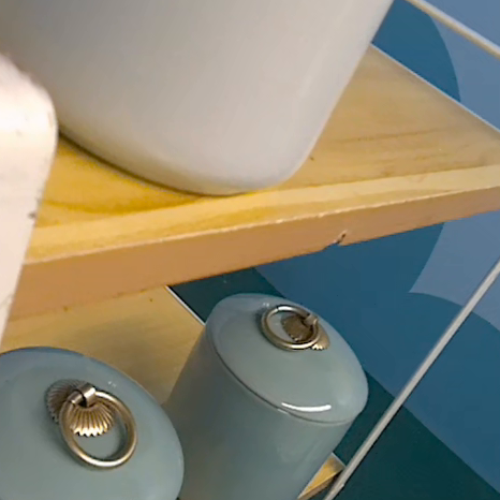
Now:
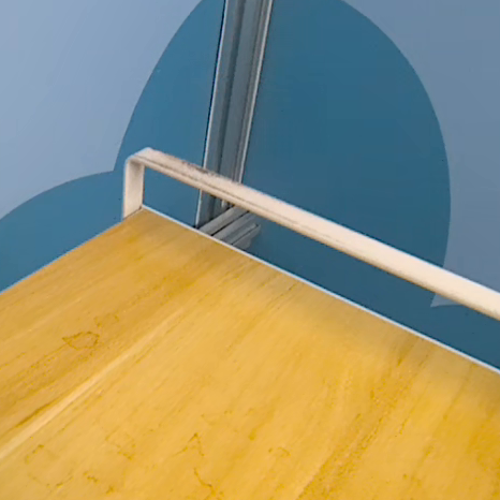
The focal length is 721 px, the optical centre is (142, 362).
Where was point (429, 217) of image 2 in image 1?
hidden
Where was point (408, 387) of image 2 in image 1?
[391, 77]
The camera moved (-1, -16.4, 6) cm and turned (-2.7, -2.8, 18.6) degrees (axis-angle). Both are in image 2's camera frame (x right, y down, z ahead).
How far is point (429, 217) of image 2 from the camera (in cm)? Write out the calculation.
In image 1: hidden, so can't triangulate
Estimated depth: about 69.8 cm
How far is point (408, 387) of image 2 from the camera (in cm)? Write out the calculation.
In image 1: (391, 77)
Lens distortion: small, but non-square pixels can throw off triangulation
Estimated depth: about 23.2 cm
